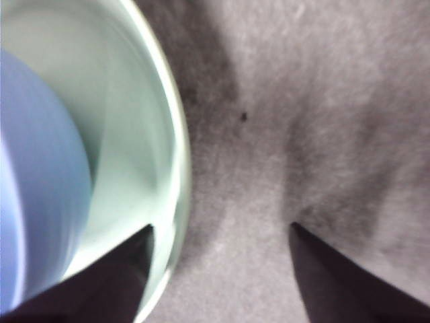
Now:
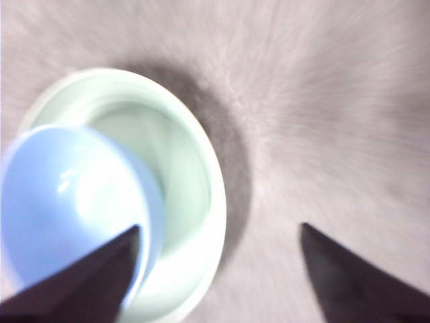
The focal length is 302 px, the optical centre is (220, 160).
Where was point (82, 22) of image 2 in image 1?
out of view
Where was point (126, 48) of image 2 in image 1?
out of view
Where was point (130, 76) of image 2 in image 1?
out of view
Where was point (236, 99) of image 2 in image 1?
out of view
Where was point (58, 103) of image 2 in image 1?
out of view
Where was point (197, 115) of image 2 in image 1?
out of view
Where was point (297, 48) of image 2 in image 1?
out of view
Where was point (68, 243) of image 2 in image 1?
out of view
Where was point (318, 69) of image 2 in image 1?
out of view
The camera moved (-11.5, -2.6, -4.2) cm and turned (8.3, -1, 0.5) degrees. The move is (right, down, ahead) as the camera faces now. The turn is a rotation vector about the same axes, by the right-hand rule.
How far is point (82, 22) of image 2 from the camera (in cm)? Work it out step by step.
In image 1: out of view, so can't triangulate
Depth by eye ≈ 25.3 cm
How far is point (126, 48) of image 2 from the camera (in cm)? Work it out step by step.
In image 1: out of view, so can't triangulate
Depth by eye ≈ 23.9 cm
